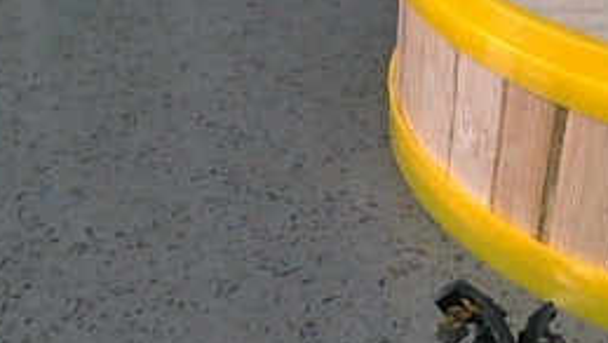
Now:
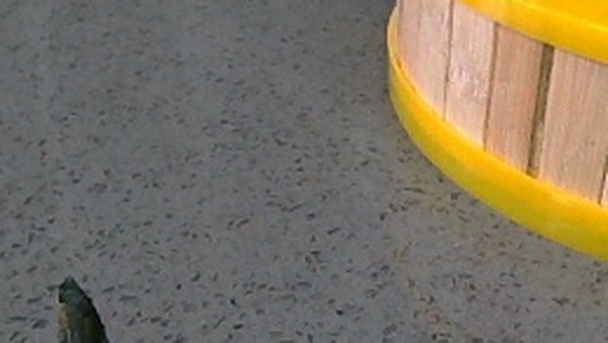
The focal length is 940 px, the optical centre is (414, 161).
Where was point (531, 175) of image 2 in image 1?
[542, 241]
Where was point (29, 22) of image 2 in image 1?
[12, 58]
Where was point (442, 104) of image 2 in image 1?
[446, 160]
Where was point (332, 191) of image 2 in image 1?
[328, 252]
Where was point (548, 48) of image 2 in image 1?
[560, 109]
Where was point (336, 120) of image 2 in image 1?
[334, 171]
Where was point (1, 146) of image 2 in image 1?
out of view
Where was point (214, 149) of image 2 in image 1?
[203, 203]
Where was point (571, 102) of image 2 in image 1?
[586, 167]
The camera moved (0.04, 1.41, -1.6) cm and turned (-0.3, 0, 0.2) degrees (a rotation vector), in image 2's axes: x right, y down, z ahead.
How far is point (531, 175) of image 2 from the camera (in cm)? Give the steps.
In image 1: (542, 241)
Lens distortion: small
With the camera's turn undone = (542, 241) rotated by (0.3, 0, -0.2) degrees = (542, 236)
Parallax in y = 236 - 175 = 61 px
Pixels from centre = 236 - 161 = 75 px
Depth = (focal length · move down - pixels from centre · move ahead) / parallax = (940 · 1.41 - 75 · (-1.6)) / 61 = (1325.4 - (-120)) / 61 = 1445.4 / 61 = 23.7 cm
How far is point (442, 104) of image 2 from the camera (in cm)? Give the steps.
In image 1: (446, 160)
Lens distortion: small
With the camera's turn undone = (446, 160) rotated by (0.3, 0, -0.2) degrees = (446, 155)
Parallax in y = 155 - 104 = 51 px
Pixels from centre = 155 - 161 = -6 px
Depth = (focal length · move down - pixels from centre · move ahead) / parallax = (940 · 1.41 - (-6) · (-1.6)) / 51 = (1325.4 - 9.6) / 51 = 1315.8 / 51 = 25.8 cm
